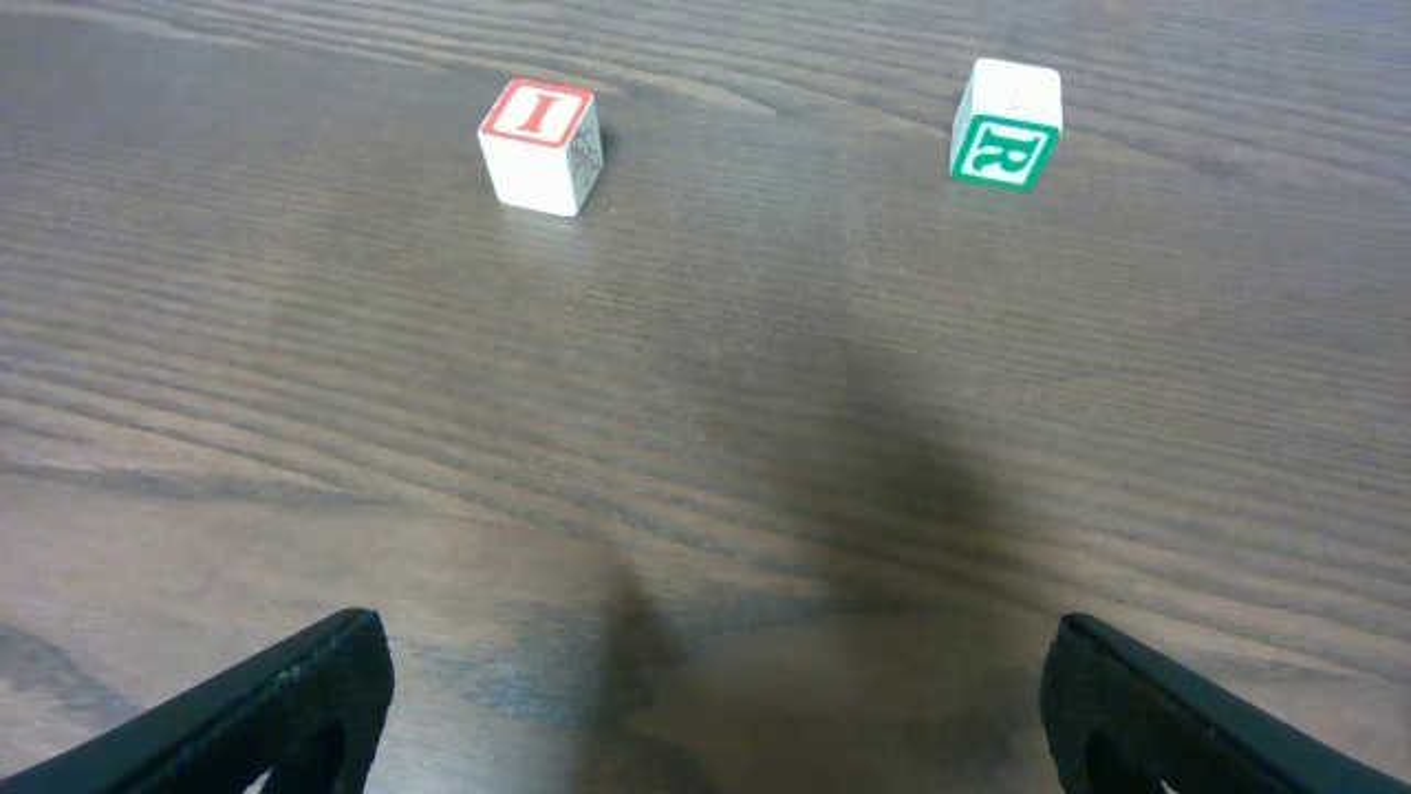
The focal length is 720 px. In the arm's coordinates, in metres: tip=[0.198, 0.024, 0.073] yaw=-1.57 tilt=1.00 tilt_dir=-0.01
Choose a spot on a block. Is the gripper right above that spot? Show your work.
Block: pixel (541, 140)
Where the gripper would land: (698, 729)
Gap right in the picture: about -0.053 m
Gap up in the picture: about 0.167 m
Picture right, in the arm's axes = (cos(yaw), sin(yaw)) = (cos(-1.57), sin(-1.57)) = (0.001, -1.000)
Picture up, in the arm's axes = (-sin(yaw), cos(yaw)) = (1.000, 0.001)
Move = gap right * picture right + gap up * picture up = -0.053 * (0.001, -1.000) + 0.167 * (1.000, 0.001) = (0.167, 0.053) m
Target = tip + move = (0.198, 0.024) + (0.167, 0.053) = (0.365, 0.077) m
Length of the move = sqrt(0.167^2 + 0.053^2) = 0.175 m
Lined up (within 0.02 m)? 0.175 >= 0.02, so no
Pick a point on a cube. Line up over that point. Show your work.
Cube: pixel (1006, 129)
Where the gripper would land: (698, 729)
Gap right in the picture: about 0.102 m
Gap up in the picture: about 0.184 m
Picture right, in the arm's axes = (cos(yaw), sin(yaw)) = (cos(-1.57), sin(-1.57)) = (0.001, -1.000)
Picture up, in the arm's axes = (-sin(yaw), cos(yaw)) = (1.000, 0.001)
Move = gap right * picture right + gap up * picture up = 0.102 * (0.001, -1.000) + 0.184 * (1.000, 0.001) = (0.184, -0.102) m
Target = tip + move = (0.198, 0.024) + (0.184, -0.102) = (0.382, -0.078) m
Length of the move = sqrt(0.184^2 + (-0.102)^2) = 0.210 m
Lined up already (within 0.02 m)? 0.210 >= 0.02, so no
